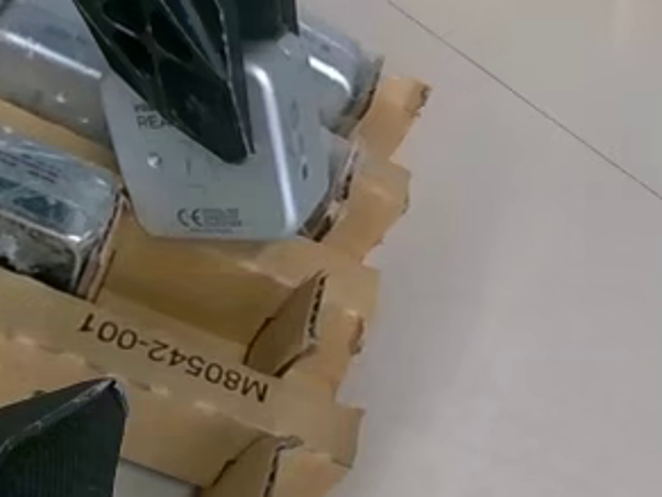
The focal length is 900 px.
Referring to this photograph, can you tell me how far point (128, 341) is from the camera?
20.1 cm

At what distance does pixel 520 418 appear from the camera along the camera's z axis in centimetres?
29.2

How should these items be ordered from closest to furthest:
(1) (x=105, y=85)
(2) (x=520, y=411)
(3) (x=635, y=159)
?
(1) (x=105, y=85), (2) (x=520, y=411), (3) (x=635, y=159)

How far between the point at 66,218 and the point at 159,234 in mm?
26

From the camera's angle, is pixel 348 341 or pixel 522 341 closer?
pixel 348 341

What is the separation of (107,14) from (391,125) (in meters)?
0.13

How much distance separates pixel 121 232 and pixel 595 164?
254mm

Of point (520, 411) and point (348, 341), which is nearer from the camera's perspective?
point (348, 341)

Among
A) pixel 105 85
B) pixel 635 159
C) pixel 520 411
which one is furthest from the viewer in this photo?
pixel 635 159

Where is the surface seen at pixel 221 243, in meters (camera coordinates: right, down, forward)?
(-0.027, -0.001, 0.227)

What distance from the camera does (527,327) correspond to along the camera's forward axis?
0.32m

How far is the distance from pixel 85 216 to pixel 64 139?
3.3 centimetres

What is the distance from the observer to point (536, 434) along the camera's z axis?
0.29m

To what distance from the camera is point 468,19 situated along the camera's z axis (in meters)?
0.43

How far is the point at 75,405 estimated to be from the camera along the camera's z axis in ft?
0.29

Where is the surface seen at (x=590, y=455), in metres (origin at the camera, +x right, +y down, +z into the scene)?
(0.088, 0.069, 0.295)

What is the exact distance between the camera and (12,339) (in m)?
0.19

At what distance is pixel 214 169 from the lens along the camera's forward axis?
20.0cm

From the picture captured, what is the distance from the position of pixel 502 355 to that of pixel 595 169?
5.32 inches

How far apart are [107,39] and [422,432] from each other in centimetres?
15.2

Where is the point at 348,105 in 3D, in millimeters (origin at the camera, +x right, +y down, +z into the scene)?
(5, -42, 269)

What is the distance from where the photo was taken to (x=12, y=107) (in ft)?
0.73
